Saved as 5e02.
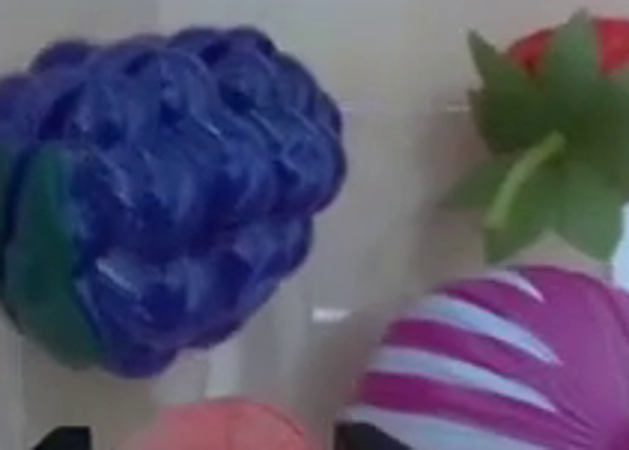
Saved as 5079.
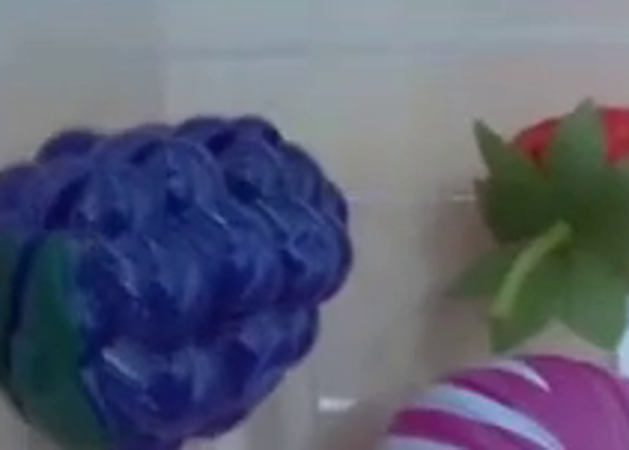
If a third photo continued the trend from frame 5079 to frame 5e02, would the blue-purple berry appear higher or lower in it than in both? higher
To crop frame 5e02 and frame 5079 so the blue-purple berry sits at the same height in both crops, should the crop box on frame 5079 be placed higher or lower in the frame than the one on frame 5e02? lower
